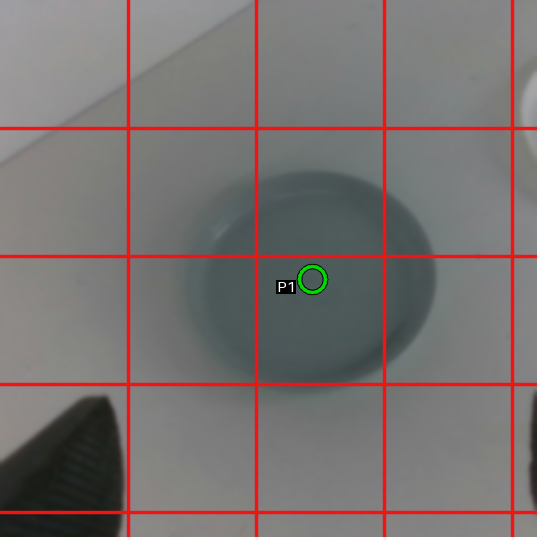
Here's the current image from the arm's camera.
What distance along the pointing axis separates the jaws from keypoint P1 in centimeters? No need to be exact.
About 39 cm
